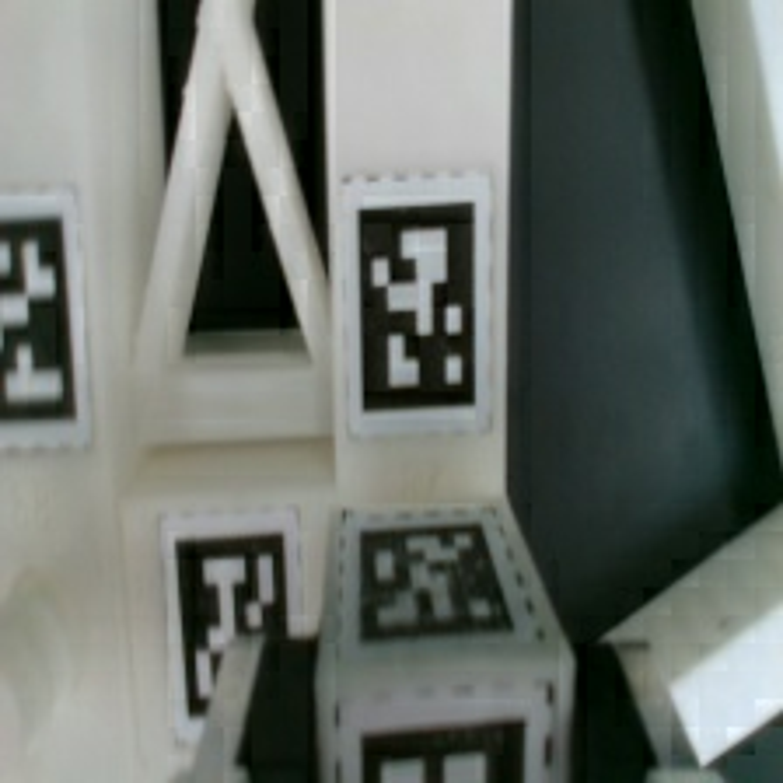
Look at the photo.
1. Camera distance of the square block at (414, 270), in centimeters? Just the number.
9.1
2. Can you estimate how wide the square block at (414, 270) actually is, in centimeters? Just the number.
2.3
